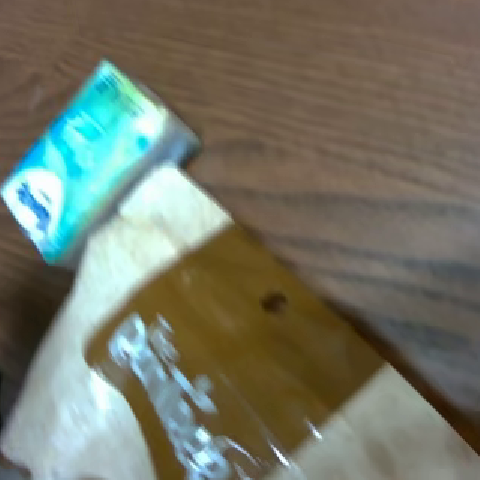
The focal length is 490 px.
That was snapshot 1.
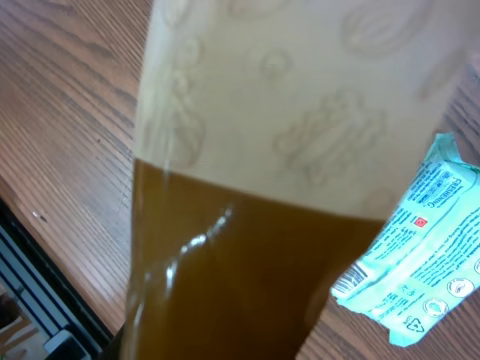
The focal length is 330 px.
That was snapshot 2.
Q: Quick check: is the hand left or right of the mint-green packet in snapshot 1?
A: right
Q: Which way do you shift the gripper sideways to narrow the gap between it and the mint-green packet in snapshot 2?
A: right
